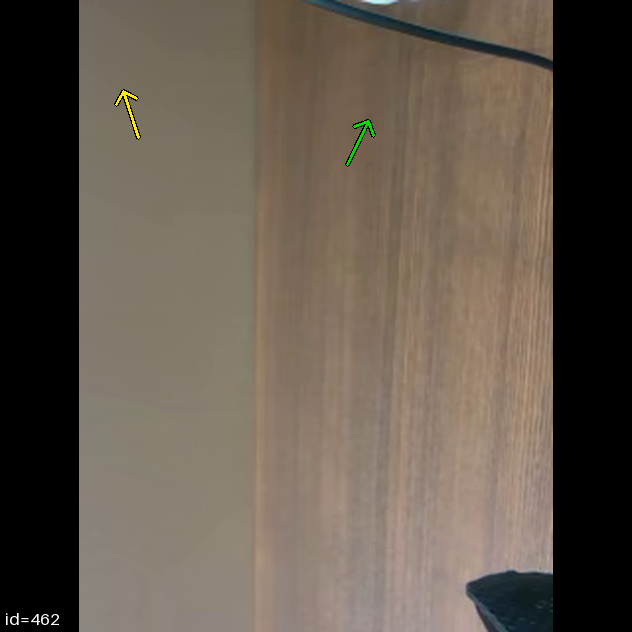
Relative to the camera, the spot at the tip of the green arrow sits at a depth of 453 mm.
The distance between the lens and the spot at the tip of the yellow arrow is 551 mm.
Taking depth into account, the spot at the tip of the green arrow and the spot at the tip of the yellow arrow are 240 mm apart.
